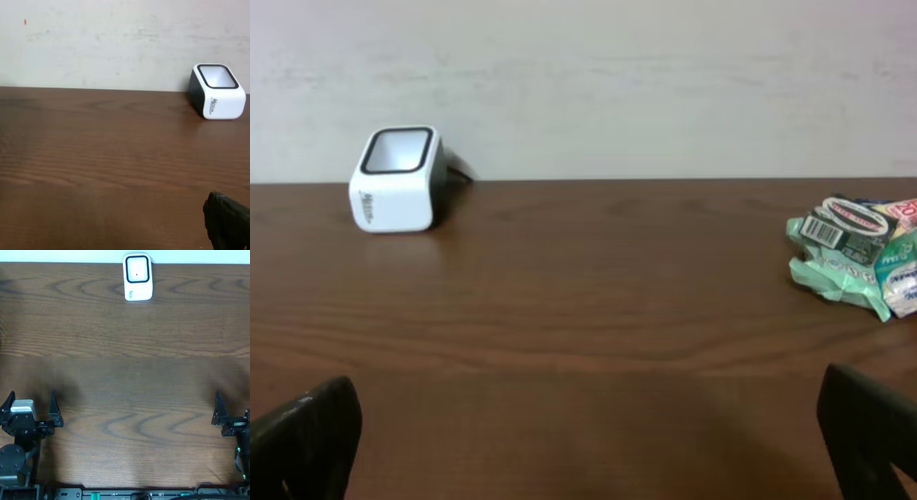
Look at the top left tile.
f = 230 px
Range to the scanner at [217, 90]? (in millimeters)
It's about 461 millimeters away.
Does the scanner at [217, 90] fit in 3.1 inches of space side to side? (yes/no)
No.
